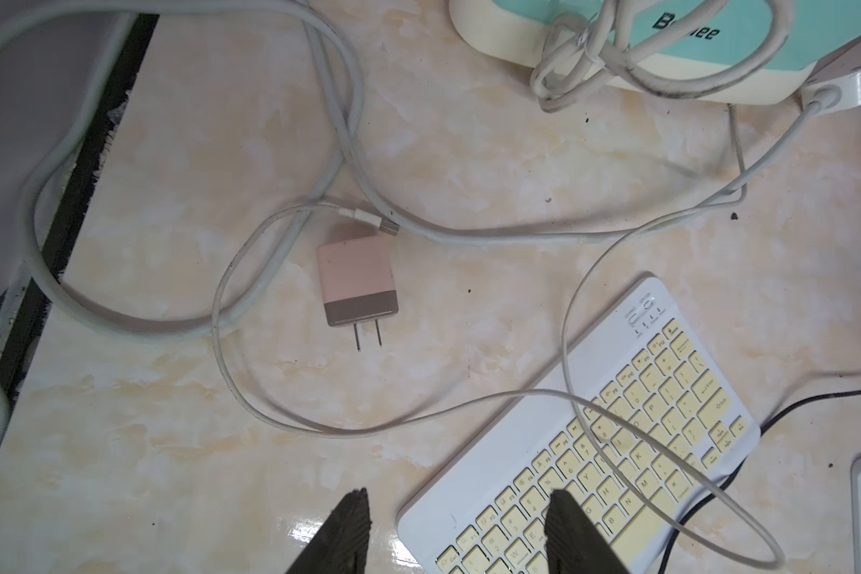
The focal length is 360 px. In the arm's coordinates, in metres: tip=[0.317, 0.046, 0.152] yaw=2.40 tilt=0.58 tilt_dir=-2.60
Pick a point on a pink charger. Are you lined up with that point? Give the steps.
Pink charger: pixel (359, 279)
Spot straight below the gripper: (413, 413)
Error right in the image ≈ -0.033 m
Error up in the image ≈ 0.076 m
Image right, in the arm's axes = (cos(yaw), sin(yaw)) = (cos(2.40), sin(2.40)) = (-0.737, 0.675)
Image up, in the arm's axes = (-sin(yaw), cos(yaw)) = (-0.675, -0.737)
Move = error right * image right + error up * image up = -0.033 * (-0.737, 0.675) + 0.076 * (-0.675, -0.737) = (-0.027, -0.078) m
Goal = tip + move = (0.317, 0.046) + (-0.027, -0.078) = (0.290, -0.032) m
Distance to move = sqrt((-0.027)^2 + (-0.078)^2) = 0.083 m
Lined up (within 0.02 m)? 0.083 >= 0.02, so no
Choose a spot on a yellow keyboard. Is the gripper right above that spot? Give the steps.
Yellow keyboard: pixel (574, 466)
Spot straight below the gripper: (413, 413)
Error right in the image ≈ 0.111 m
Error up in the image ≈ -0.038 m
Image right, in the arm's axes = (cos(yaw), sin(yaw)) = (cos(2.40), sin(2.40)) = (-0.737, 0.675)
Image up, in the arm's axes = (-sin(yaw), cos(yaw)) = (-0.675, -0.737)
Move = error right * image right + error up * image up = 0.111 * (-0.737, 0.675) + (-0.038) * (-0.675, -0.737) = (-0.056, 0.103) m
Goal = tip + move = (0.317, 0.046) + (-0.056, 0.103) = (0.261, 0.149) m
Distance to move = sqrt((-0.056)^2 + 0.103^2) = 0.117 m
Lined up (within 0.02 m)? 0.117 >= 0.02, so no
